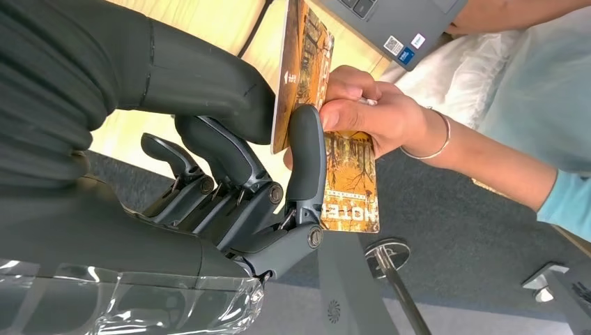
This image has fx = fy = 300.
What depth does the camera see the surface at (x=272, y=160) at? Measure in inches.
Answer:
18.1
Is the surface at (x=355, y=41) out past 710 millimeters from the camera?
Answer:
No
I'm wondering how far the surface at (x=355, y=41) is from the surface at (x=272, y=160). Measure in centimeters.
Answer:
20.3
